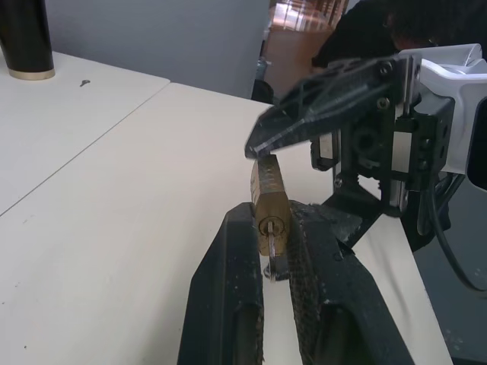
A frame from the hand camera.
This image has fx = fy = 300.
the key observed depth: 9.2 cm
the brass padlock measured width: 1.0 cm
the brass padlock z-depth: 9.0 cm
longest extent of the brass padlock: 3.3 cm
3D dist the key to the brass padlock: 1.7 cm
